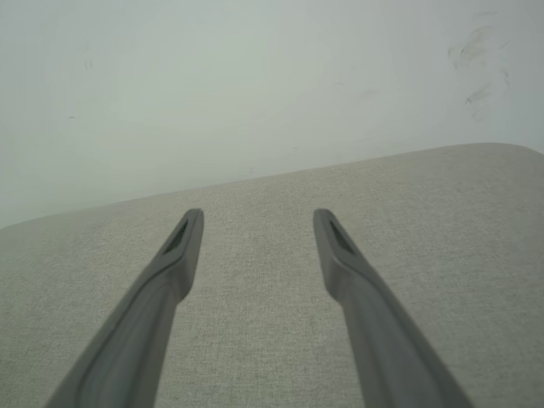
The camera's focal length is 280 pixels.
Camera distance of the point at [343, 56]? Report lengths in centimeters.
52.2 cm
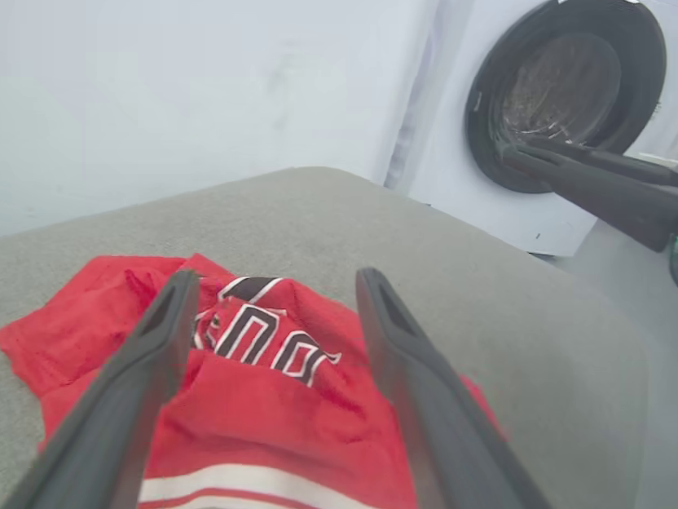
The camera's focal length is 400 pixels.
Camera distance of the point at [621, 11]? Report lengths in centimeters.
87.5 cm
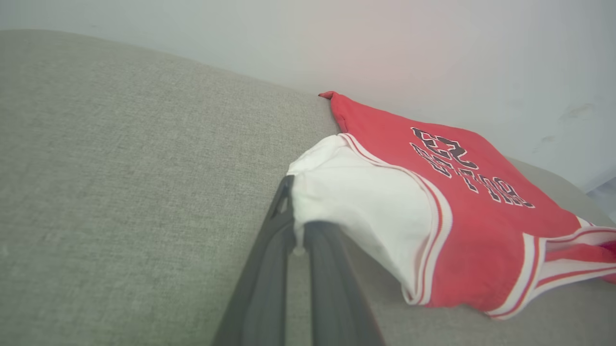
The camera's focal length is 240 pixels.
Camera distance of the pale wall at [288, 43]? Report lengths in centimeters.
42.8 cm
